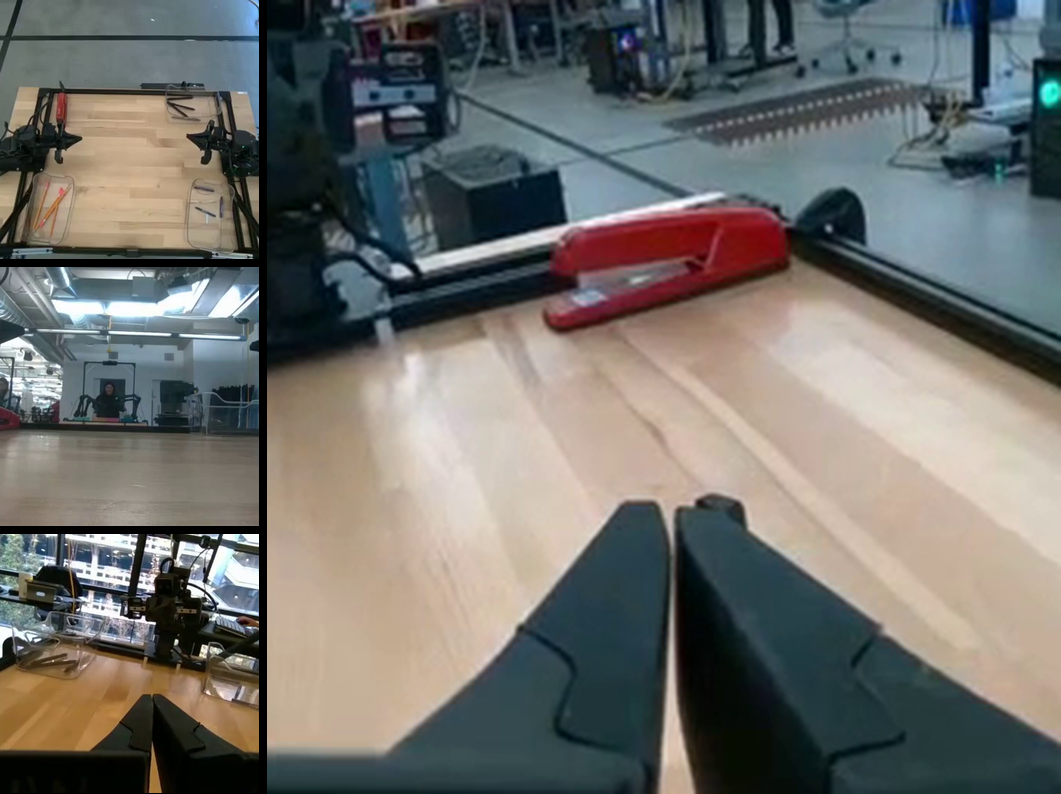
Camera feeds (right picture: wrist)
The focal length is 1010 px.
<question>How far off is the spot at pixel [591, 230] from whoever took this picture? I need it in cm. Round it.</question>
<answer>69 cm, roughly.</answer>
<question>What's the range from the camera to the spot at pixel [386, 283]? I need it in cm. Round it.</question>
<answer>Depth: 76 cm.</answer>
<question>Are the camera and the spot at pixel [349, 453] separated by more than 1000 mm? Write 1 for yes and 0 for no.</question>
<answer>0</answer>
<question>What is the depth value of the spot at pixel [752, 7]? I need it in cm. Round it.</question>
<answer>Around 574 cm.</answer>
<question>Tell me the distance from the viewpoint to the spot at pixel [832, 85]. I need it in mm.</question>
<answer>5545 mm or so.</answer>
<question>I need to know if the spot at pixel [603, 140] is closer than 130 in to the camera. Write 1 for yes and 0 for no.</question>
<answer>0</answer>
